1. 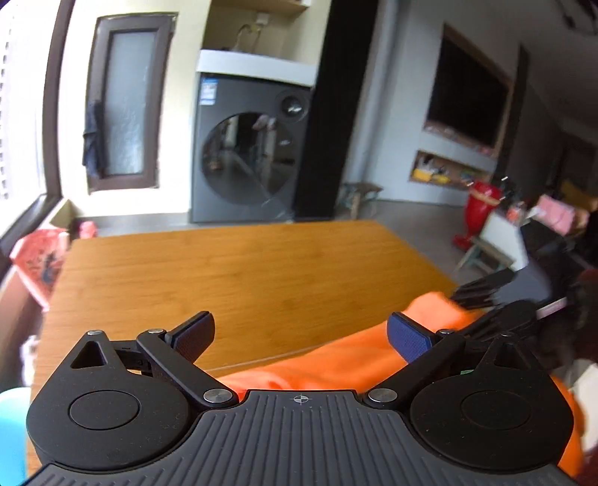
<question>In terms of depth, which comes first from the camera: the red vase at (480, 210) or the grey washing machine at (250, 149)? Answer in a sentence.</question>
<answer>I'd say the grey washing machine.</answer>
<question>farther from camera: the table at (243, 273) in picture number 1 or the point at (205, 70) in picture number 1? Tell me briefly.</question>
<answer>The point at (205, 70) in picture number 1.</answer>
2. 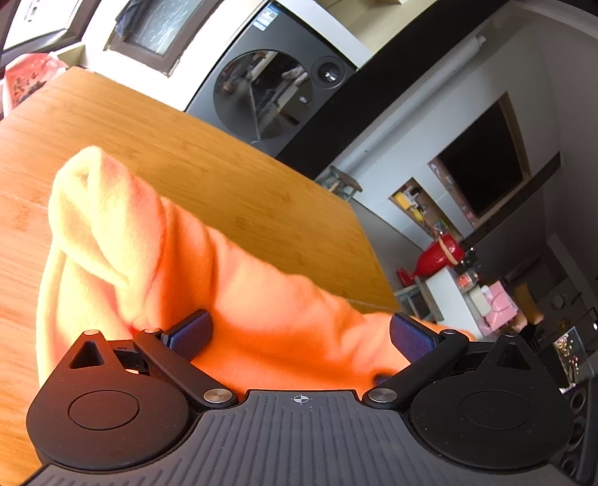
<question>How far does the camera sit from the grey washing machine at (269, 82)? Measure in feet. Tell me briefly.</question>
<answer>Approximately 4.2 ft.</answer>
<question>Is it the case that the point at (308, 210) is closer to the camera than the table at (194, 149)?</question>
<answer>no</answer>
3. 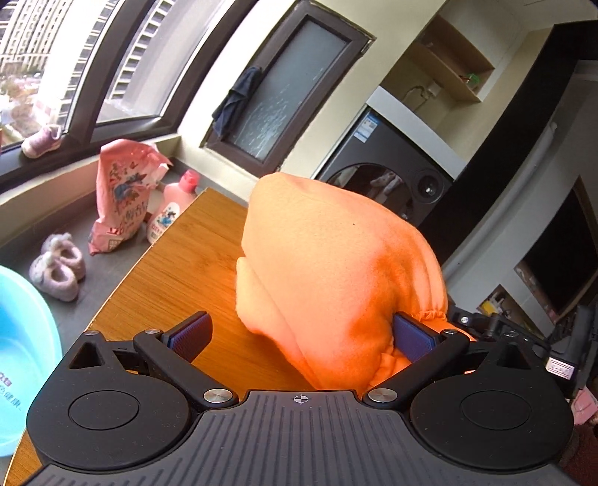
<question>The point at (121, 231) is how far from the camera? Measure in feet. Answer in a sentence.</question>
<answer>I'd estimate 2.5 ft.</answer>
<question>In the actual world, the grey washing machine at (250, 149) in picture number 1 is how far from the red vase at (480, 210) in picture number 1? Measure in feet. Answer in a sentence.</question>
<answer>I'd say 5.6 ft.</answer>
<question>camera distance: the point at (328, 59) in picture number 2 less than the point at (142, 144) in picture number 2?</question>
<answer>no</answer>
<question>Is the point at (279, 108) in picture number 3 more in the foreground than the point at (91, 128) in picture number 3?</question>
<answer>no</answer>
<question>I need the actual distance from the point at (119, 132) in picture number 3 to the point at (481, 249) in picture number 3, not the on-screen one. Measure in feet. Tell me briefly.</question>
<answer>About 8.9 ft.</answer>
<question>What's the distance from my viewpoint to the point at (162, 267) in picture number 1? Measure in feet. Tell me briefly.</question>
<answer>Around 1.1 ft.</answer>
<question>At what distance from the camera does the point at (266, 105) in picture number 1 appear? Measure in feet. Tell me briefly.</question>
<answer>4.4 ft or so.</answer>
